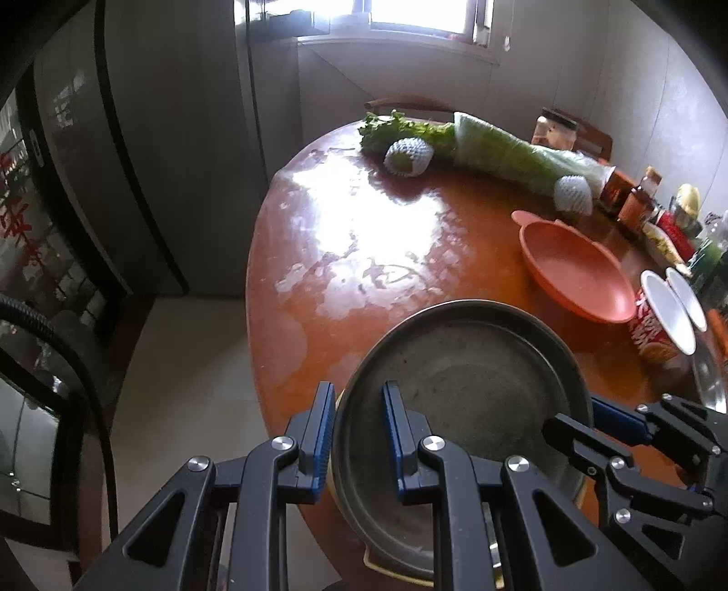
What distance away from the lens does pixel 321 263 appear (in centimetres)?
22.6

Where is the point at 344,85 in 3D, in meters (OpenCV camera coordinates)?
(-0.073, -1.033, 0.923)

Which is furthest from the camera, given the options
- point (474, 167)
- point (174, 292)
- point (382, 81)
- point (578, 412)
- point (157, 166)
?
point (174, 292)

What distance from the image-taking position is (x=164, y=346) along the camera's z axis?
0.998 meters

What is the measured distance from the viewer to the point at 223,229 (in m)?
0.834

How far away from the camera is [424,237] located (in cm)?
25.3

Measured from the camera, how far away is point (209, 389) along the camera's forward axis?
2.968 feet

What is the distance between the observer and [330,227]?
10.10 inches

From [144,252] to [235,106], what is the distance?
770mm

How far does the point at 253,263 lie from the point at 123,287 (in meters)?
1.457

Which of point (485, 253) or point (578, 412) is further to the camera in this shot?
point (485, 253)

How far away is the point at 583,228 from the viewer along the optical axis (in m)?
0.306

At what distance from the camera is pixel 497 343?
0.137 metres

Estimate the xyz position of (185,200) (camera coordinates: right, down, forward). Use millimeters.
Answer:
(-576, -386, 727)

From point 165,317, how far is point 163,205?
0.576 metres

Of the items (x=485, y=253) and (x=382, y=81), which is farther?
(x=382, y=81)

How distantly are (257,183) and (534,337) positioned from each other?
81.7 centimetres

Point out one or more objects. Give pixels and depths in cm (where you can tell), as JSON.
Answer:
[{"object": "shallow steel plate", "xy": [460, 400], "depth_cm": 13.2}, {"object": "grey fridge", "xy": [137, 137]}, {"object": "yellow plate", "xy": [378, 564]}, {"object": "pink plate", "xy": [573, 277], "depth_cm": 23.4}, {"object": "wrapped cabbage", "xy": [514, 150], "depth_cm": 29.7}]
